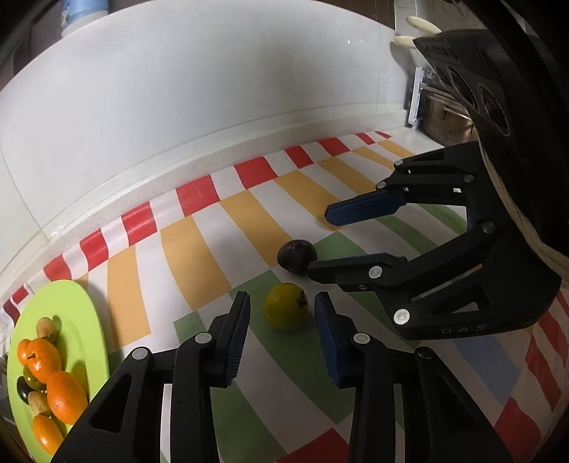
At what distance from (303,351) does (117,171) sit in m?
0.243

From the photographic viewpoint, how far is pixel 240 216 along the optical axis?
207 mm

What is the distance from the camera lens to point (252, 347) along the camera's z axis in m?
0.123

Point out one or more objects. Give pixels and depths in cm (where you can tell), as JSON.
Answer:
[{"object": "white tiled wall", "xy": [213, 89], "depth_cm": 18.8}, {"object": "dish rack", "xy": [437, 107], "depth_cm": 31.1}, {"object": "yellow fruit", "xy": [286, 311], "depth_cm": 11.7}, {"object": "cloth", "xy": [213, 249], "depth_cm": 17.9}, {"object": "dark purple fruit", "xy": [296, 256], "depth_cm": 14.5}, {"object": "green plate", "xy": [76, 303]}]

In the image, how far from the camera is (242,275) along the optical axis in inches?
6.31

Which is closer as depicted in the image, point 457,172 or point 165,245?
point 457,172

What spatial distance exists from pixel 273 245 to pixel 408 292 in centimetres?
11.8

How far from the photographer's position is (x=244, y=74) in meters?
0.195

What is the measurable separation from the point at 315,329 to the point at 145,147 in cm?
23.3

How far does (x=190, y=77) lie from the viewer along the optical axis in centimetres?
16.4

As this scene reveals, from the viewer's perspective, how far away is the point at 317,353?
11.8 centimetres

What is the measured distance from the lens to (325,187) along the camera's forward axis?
0.766 ft

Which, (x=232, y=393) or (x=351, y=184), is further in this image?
(x=351, y=184)

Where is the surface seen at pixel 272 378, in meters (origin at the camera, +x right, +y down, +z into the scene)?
(-0.005, 0.078, 0.109)

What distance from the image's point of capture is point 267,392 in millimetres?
103

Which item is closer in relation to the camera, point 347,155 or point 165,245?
point 165,245

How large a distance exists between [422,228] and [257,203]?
169 millimetres

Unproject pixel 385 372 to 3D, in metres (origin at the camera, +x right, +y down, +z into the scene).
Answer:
(0.034, 0.042, 0.056)
